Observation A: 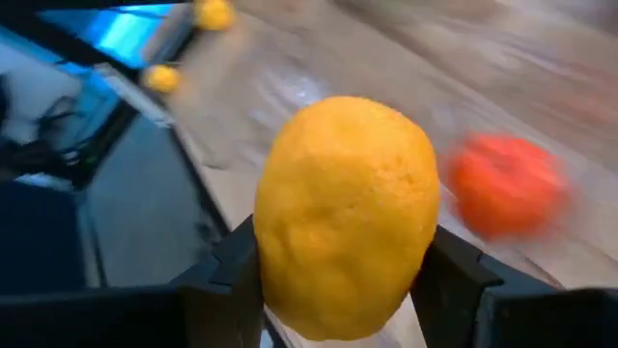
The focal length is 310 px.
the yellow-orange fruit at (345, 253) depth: 0.08 m
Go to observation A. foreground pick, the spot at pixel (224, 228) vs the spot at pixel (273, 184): the spot at pixel (273, 184)
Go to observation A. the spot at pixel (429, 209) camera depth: 0.08 m
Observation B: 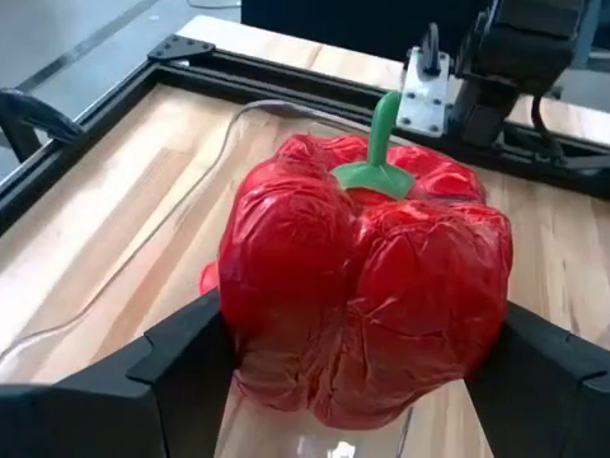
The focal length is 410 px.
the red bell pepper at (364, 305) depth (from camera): 0.08 m
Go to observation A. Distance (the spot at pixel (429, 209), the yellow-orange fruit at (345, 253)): 0.02 m
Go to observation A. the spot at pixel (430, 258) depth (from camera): 0.08 m
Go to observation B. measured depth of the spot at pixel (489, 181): 0.42 m
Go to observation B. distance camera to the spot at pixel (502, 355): 0.08 m
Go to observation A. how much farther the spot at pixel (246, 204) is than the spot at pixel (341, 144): 0.35 m
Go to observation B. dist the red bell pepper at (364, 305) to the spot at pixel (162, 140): 0.39 m
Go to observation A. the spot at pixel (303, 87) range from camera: 0.43 m
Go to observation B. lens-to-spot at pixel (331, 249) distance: 0.08 m
